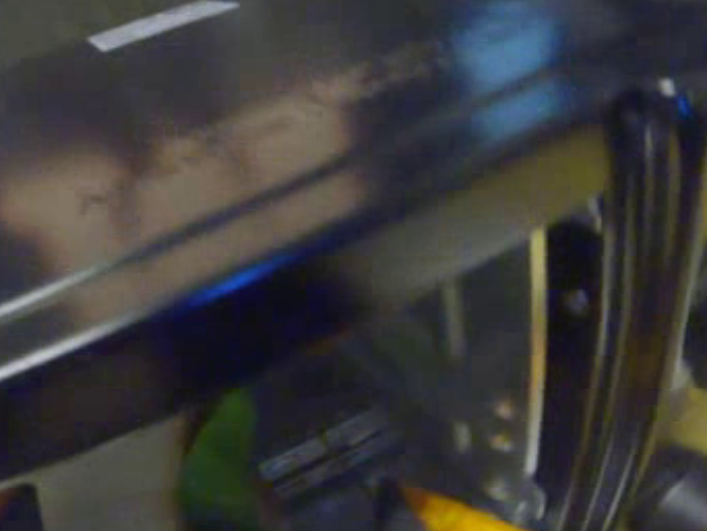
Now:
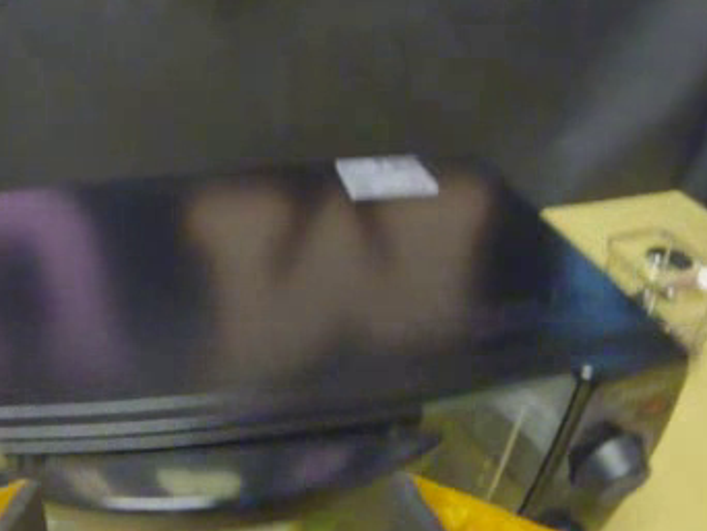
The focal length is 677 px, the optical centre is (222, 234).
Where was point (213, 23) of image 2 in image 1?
out of view
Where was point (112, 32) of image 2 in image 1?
out of view
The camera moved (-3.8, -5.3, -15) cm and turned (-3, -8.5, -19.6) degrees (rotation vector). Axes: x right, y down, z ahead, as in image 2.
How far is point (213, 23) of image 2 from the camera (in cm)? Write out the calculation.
Same point in image 1: out of view, so can't triangulate
Depth ≈ 60.7 cm
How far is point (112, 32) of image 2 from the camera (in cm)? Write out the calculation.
Same point in image 1: out of view, so can't triangulate
Depth ≈ 60.6 cm
